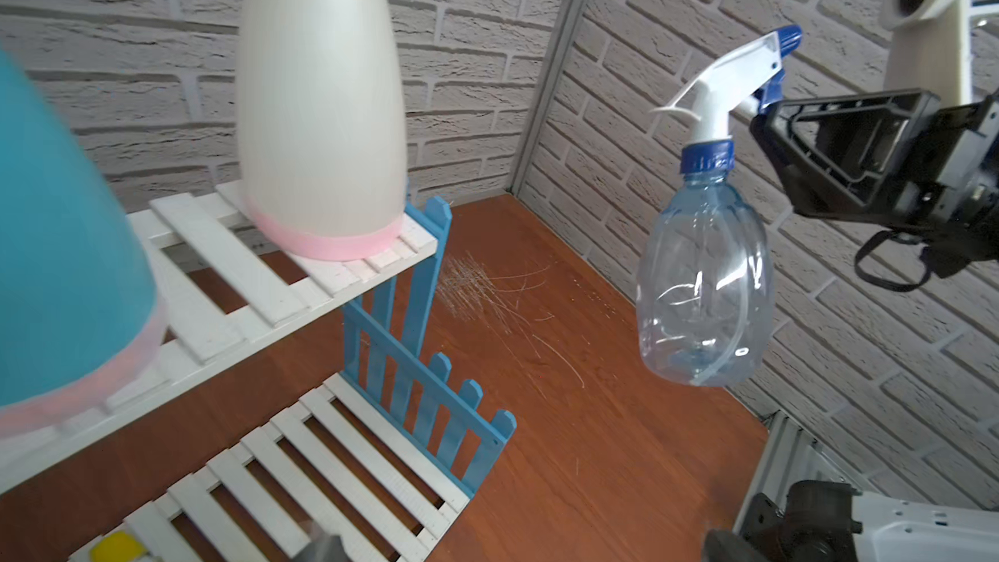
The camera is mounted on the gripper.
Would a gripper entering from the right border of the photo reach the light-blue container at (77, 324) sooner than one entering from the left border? no
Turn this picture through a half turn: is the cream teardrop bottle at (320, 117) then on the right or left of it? right
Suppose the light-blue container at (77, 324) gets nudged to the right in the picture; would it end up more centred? yes
